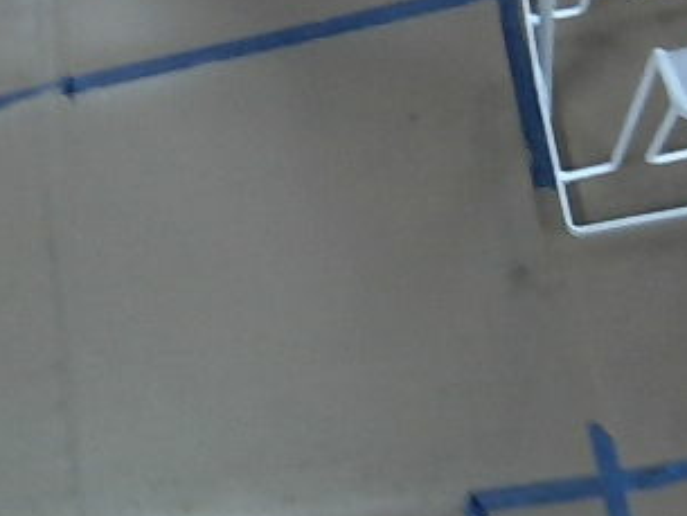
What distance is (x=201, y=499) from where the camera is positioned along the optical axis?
510 millimetres

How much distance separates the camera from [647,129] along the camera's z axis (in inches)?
19.35

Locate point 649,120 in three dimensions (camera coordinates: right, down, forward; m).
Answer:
(0.142, -0.064, 0.492)

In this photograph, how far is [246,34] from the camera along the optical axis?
0.552m

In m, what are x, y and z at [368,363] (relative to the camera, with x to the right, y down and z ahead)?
(0.012, 0.051, 0.504)

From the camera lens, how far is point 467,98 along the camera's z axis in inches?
20.37

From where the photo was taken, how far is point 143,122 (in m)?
0.555

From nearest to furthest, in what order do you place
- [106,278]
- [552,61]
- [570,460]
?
[570,460] < [552,61] < [106,278]

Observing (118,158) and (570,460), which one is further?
(118,158)

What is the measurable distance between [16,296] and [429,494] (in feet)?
0.788

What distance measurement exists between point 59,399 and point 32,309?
51 millimetres

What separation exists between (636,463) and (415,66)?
21.5cm

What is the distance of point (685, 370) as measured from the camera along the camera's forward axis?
47.2 centimetres

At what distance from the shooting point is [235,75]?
548 millimetres

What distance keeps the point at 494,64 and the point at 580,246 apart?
10.0 cm

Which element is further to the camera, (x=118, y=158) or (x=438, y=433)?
(x=118, y=158)

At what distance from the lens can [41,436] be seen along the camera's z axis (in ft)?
1.755

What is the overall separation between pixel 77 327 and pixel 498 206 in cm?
22.4

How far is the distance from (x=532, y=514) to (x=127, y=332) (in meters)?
0.217

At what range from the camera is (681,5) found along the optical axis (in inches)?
19.61

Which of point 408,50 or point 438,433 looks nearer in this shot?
point 438,433

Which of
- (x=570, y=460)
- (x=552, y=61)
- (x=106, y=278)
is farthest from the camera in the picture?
(x=106, y=278)

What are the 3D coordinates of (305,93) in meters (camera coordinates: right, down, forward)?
(-0.020, -0.085, 0.538)
